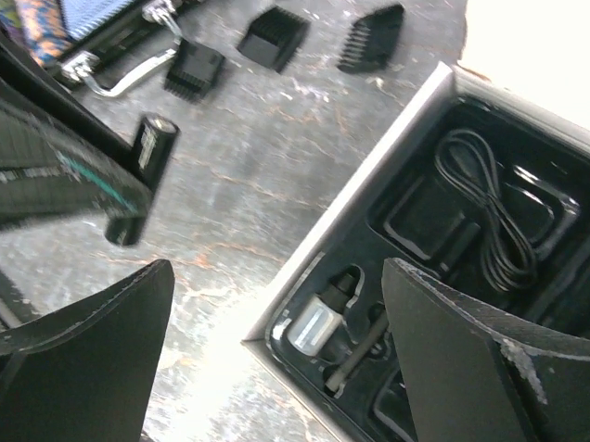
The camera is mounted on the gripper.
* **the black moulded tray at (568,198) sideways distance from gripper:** Right: 17 centimeters
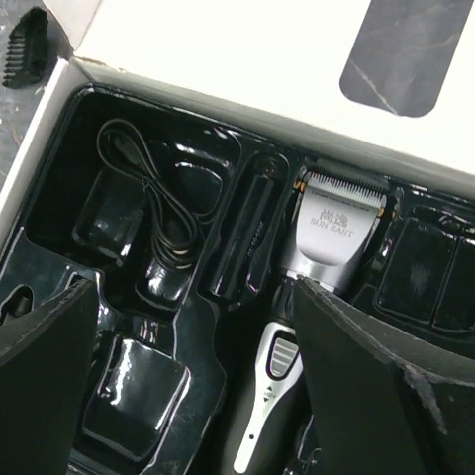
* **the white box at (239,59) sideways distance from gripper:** Right: 2 centimeters
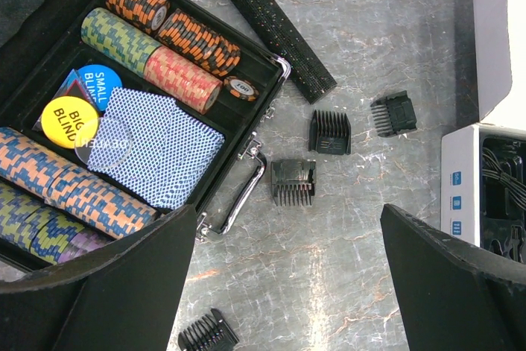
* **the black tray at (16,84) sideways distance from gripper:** Left: 25 centimeters
